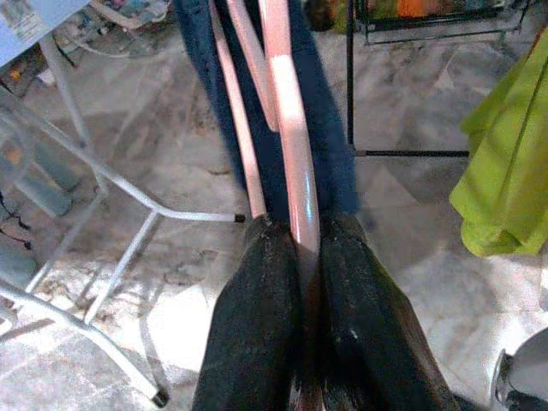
Of the pink bar at (286, 153) and the point at (516, 129), the one in front from the camera's view is the pink bar at (286, 153).
For the point at (205, 240) versus the point at (275, 241), the deeper object is the point at (205, 240).
Along the camera's viewing axis, the point at (8, 49) is thirty-one centimetres out.
Judging by eye, the point at (420, 251) is eighty-four centimetres from the camera.
Looking through the camera, the point at (250, 288) is about six centimetres away.
The point at (23, 157) lies at roughly sixty-nine centimetres from the camera.
In the real scene, the point at (275, 241) and the pink bar at (286, 153) are separated by two centimetres, point to point.
